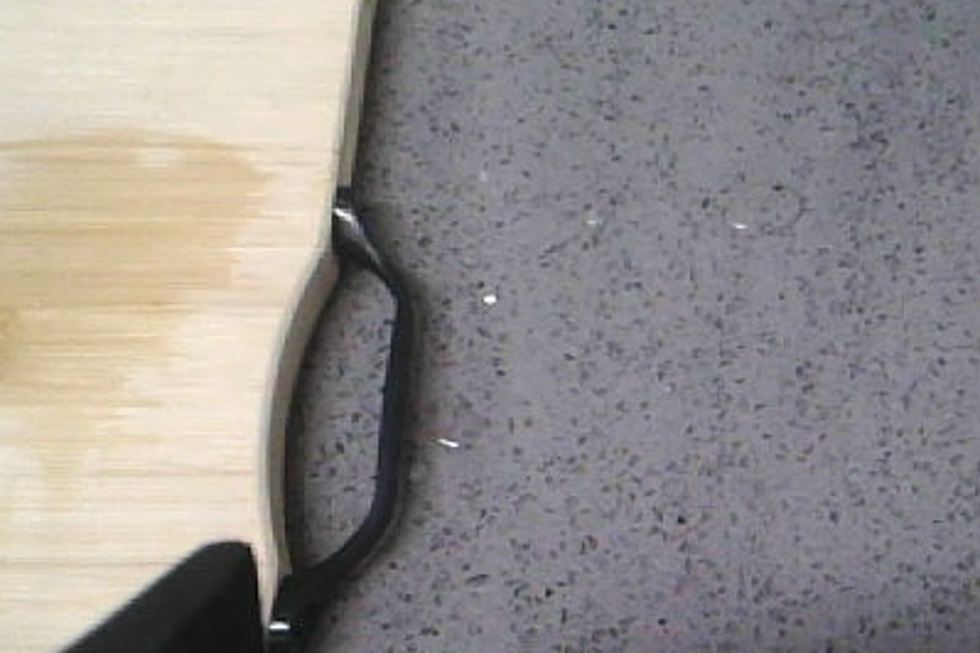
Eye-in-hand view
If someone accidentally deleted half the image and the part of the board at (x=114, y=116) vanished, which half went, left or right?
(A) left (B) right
A

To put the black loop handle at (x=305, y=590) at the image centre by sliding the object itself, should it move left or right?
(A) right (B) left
A

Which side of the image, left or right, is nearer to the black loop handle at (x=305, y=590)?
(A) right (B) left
B

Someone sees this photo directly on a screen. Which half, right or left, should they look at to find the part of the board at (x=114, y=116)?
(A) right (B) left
B

